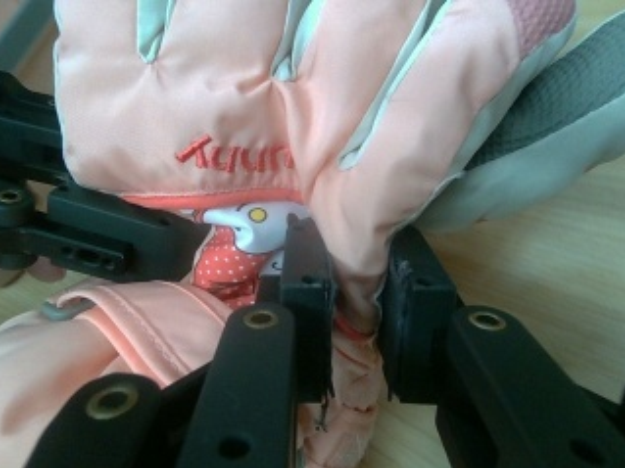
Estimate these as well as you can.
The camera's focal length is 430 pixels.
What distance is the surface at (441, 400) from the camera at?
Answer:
~78 mm.
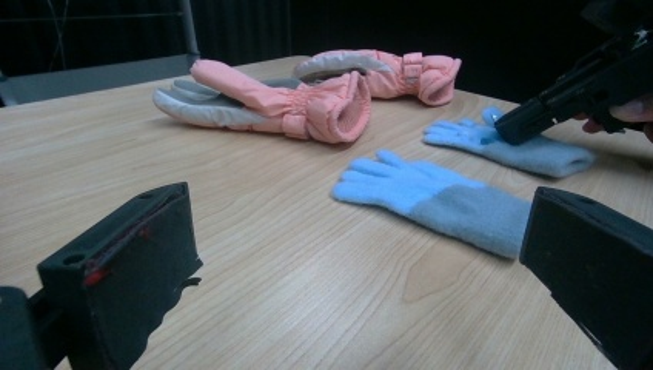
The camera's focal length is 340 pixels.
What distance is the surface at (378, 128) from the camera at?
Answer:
~348 mm.
